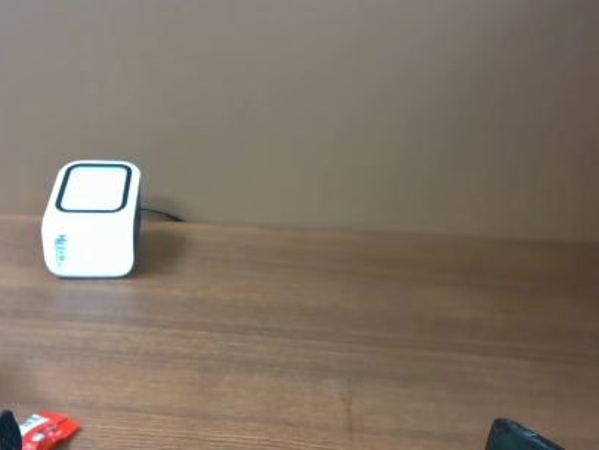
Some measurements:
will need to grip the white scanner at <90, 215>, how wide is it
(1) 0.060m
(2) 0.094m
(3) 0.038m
2

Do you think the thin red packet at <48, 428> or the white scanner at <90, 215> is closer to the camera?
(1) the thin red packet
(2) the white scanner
1

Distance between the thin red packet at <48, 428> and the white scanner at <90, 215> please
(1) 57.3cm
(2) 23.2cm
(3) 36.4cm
2

